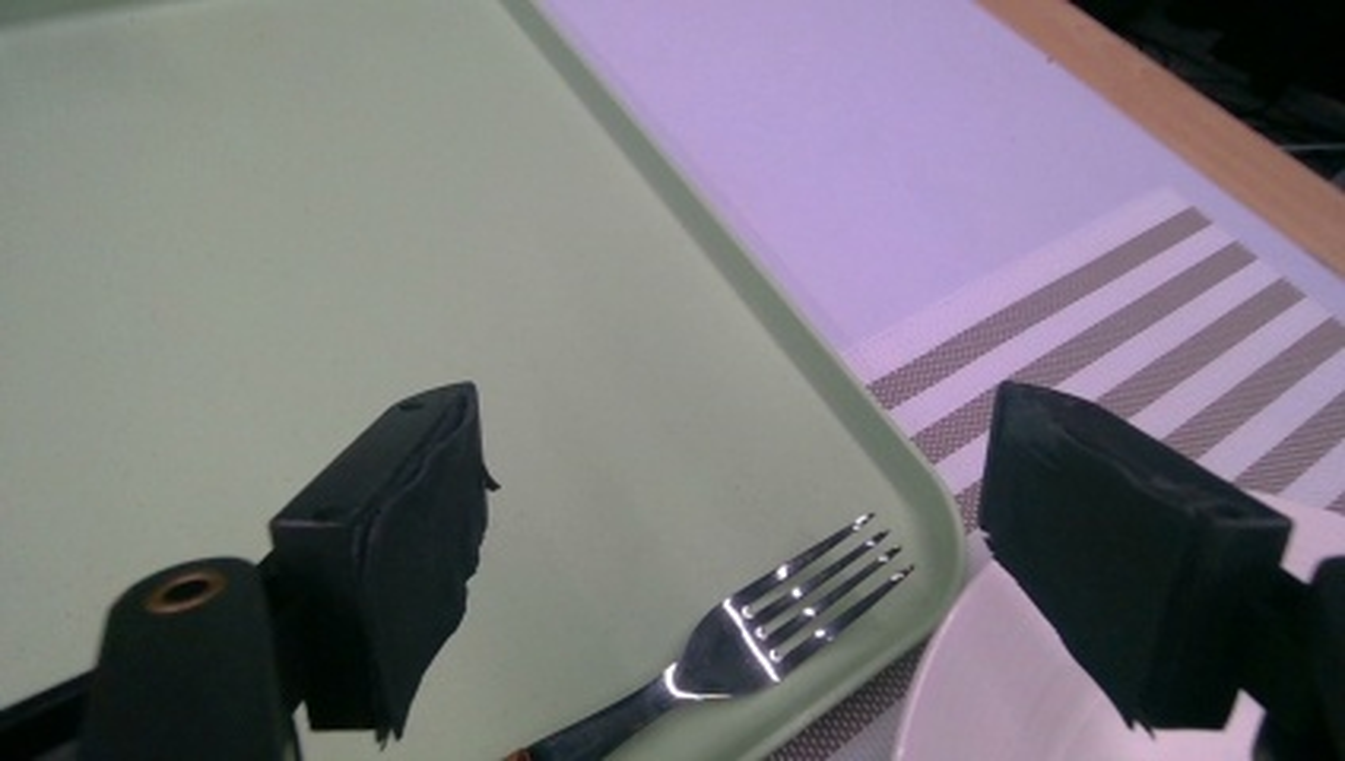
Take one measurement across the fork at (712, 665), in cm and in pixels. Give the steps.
True size ~ 1.9 cm
Edges: (691, 635), (736, 697)
Size in pixels = sqrt((736 - 691)**2 + (697 - 635)**2) = 77 px
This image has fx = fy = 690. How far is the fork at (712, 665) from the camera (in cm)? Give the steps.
Distance = focal length * true size / size in pixels = 690 * 1.9 / 77 = 17.0 cm
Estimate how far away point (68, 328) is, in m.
0.207
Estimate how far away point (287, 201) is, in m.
0.245
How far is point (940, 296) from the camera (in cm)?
26.0
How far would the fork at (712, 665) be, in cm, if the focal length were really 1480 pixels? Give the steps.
Distance = focal length * true size / size in pixels = 1480 * 1.9 / 77 = 36.5 cm
